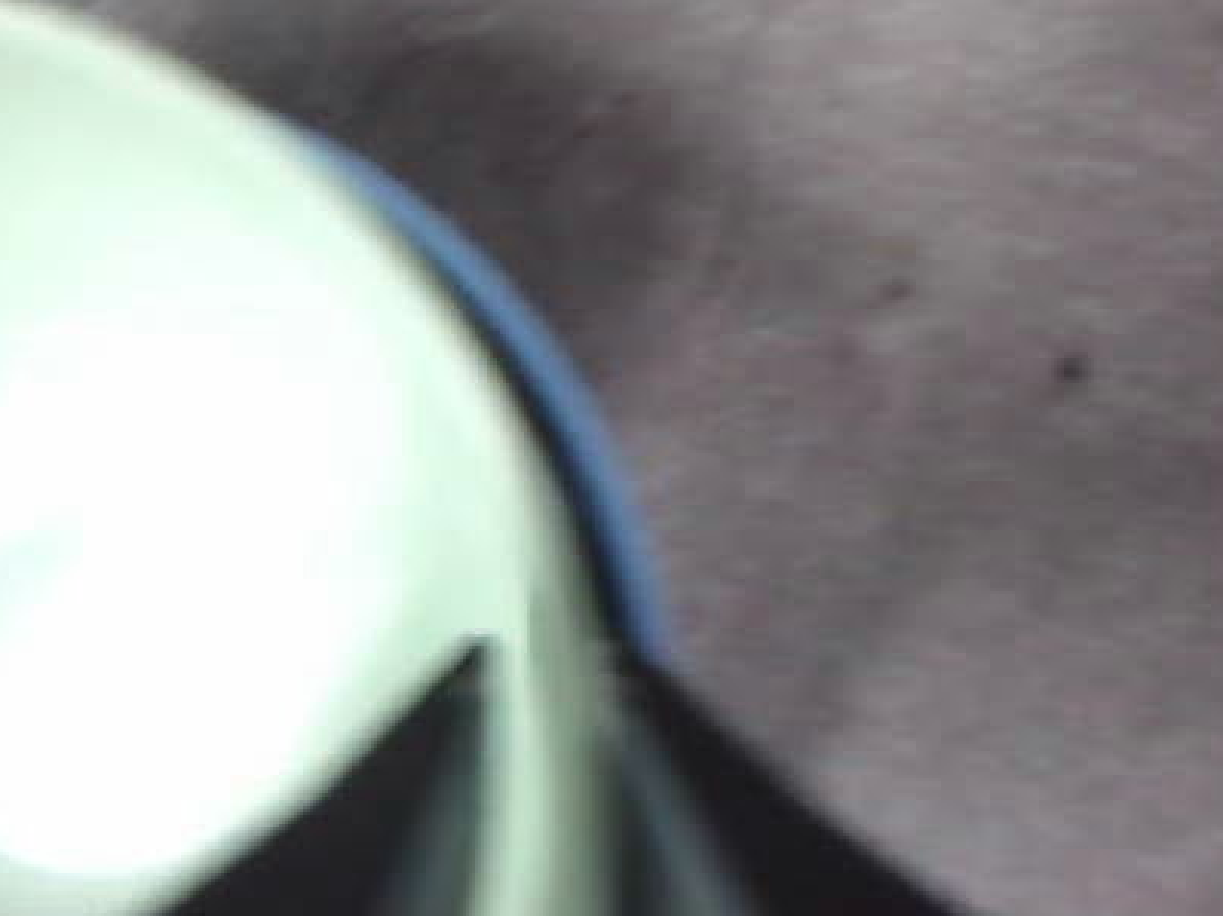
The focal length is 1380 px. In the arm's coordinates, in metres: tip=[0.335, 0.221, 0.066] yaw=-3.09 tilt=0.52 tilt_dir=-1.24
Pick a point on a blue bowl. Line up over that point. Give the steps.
Blue bowl: at (590, 503)
Where the gripper would land: (547, 669)
Offset right in the picture: about 0.002 m
Offset up in the picture: about 0.017 m
Picture right, in the arm's axes = (cos(yaw), sin(yaw)) = (cos(-3.09), sin(-3.09)) = (-0.999, -0.052)
Picture up, in the arm's axes = (-sin(yaw), cos(yaw)) = (0.052, -0.999)
Move = offset right * picture right + offset up * picture up = 0.002 * (-0.999, -0.052) + 0.017 * (0.052, -0.999) = (-0.001, -0.017) m
Goal = tip + move = (0.335, 0.221) + (-0.001, -0.017) = (0.334, 0.204) m
Length of the move = sqrt((-0.001)^2 + (-0.017)^2) = 0.017 m
Lined up to begin with (within 0.02 m)? 0.017 < 0.02, so yes
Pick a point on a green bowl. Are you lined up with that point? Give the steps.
Green bowl: at (4, 528)
Where the gripper would land: (547, 669)
Offset right in the picture: about -0.074 m
Offset up in the picture: about 0.015 m
Picture right, in the arm's axes = (cos(yaw), sin(yaw)) = (cos(-3.09), sin(-3.09)) = (-0.999, -0.052)
Picture up, in the arm's axes = (-sin(yaw), cos(yaw)) = (0.052, -0.999)
Move = offset right * picture right + offset up * picture up = -0.074 * (-0.999, -0.052) + 0.015 * (0.052, -0.999) = (0.075, -0.011) m
Goal = tip + move = (0.335, 0.221) + (0.075, -0.011) = (0.410, 0.210) m
Length of the move = sqrt(0.075^2 + (-0.011)^2) = 0.076 m
Lined up (within 0.02 m)? 0.076 >= 0.02, so no
